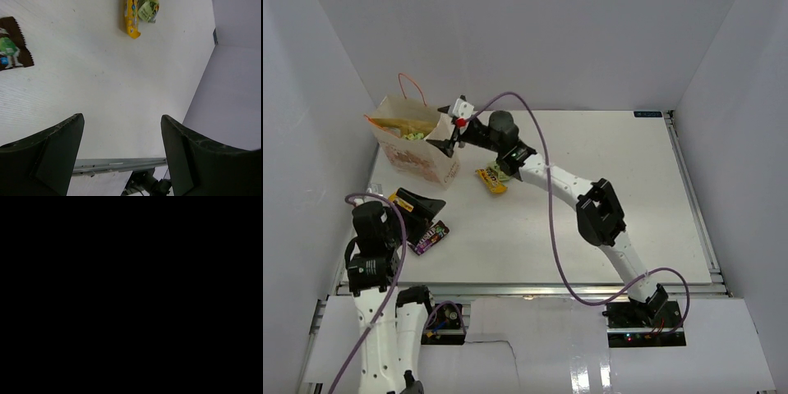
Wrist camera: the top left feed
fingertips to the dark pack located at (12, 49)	16.5cm
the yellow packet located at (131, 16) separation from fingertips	24.0cm
